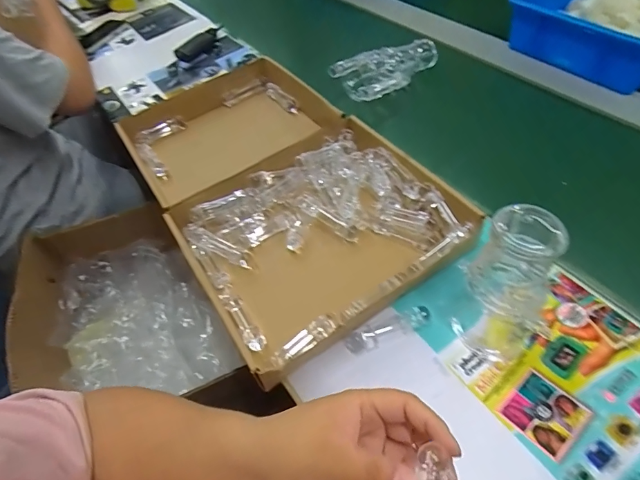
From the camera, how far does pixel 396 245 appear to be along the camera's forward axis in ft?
1.753

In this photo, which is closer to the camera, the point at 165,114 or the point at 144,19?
the point at 165,114

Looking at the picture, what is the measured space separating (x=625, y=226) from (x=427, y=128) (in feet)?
1.406

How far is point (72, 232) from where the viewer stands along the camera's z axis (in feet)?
2.625

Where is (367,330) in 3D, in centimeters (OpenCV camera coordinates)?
(5.2, 9.9, 44.6)

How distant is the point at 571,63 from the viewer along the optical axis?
0.727 meters

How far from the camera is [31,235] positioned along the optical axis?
0.789 m

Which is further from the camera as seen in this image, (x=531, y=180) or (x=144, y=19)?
(x=144, y=19)

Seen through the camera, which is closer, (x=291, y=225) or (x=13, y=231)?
(x=291, y=225)

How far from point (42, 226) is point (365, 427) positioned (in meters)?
0.789

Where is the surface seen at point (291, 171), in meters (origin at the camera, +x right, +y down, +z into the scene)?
(-0.042, -0.101, 0.597)

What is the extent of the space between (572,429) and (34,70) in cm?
91.5

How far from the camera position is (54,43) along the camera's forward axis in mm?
932

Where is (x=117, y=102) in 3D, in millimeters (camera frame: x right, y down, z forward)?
(-424, -288, 852)

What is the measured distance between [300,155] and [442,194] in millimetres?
212

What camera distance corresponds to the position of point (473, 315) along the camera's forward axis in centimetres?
45.9

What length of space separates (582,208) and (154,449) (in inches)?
33.53

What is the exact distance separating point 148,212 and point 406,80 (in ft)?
1.822

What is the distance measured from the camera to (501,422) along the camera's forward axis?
15.20 inches

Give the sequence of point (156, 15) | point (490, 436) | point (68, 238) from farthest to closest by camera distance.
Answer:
point (156, 15) > point (68, 238) > point (490, 436)

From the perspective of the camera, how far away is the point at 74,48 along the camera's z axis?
37.83 inches

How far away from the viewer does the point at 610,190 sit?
770mm

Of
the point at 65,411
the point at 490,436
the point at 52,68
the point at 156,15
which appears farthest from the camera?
the point at 156,15
